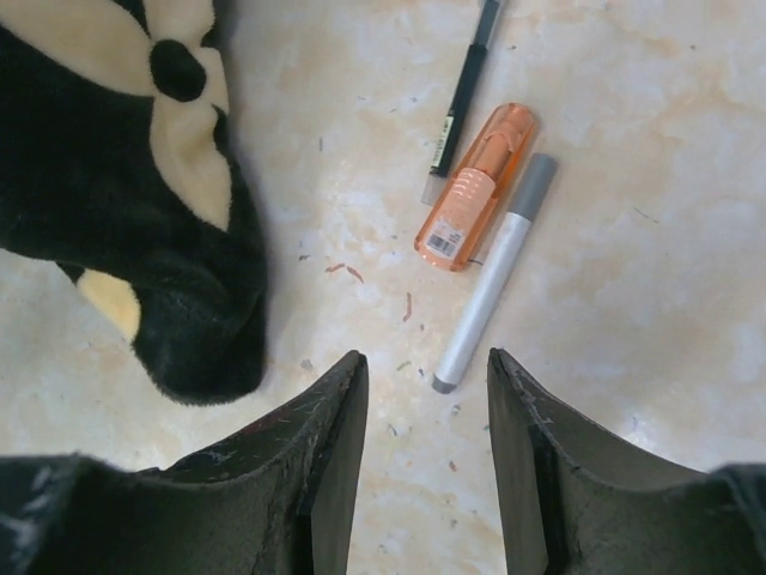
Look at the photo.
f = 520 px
Q1. If the camera photo were rotated 360 degrees, which side of the black plush at (x=52, y=188) would the white marker at (x=541, y=168) appear on: left or right?
A1. right

Q2. Taking error as where the robot ended minus where it should be, in image x increasing rightward: if it should be at the white marker at (x=541, y=168) but ended at the black plush at (x=52, y=188), is the error negative or positive?
A2. negative

